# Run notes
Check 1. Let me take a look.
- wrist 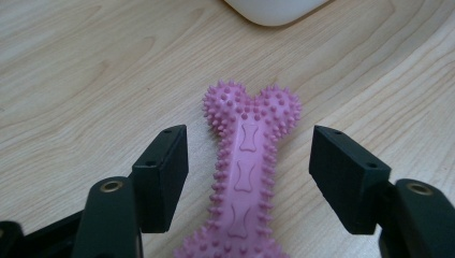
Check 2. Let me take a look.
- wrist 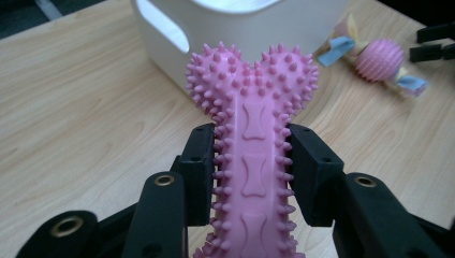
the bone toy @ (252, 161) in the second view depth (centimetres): 7.6
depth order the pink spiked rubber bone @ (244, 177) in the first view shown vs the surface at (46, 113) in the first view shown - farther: surface at (46, 113) in the first view shown
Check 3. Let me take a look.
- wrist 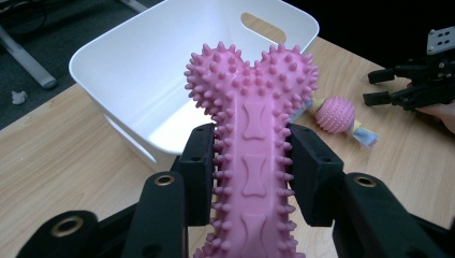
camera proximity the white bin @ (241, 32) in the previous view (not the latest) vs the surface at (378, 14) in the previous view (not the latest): white bin @ (241, 32) in the previous view (not the latest)
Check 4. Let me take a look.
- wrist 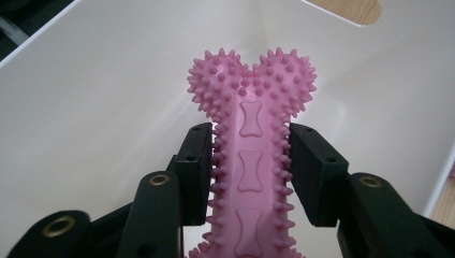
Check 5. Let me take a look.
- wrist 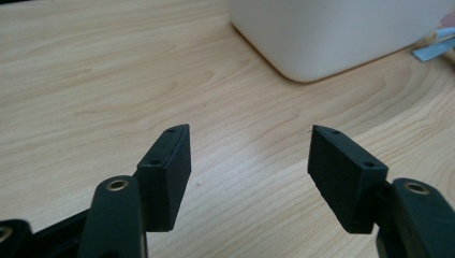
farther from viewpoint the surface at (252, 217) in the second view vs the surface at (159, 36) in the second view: surface at (159, 36) in the second view
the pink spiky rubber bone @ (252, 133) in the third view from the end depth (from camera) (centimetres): 8.0
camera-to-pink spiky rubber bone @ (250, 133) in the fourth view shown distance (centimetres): 8.0
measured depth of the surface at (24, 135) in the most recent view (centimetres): 19.7
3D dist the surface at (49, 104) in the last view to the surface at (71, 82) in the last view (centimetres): 3.2
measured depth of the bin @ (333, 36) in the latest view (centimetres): 20.7
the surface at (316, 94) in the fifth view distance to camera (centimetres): 25.4
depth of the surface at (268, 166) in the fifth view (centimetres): 19.9
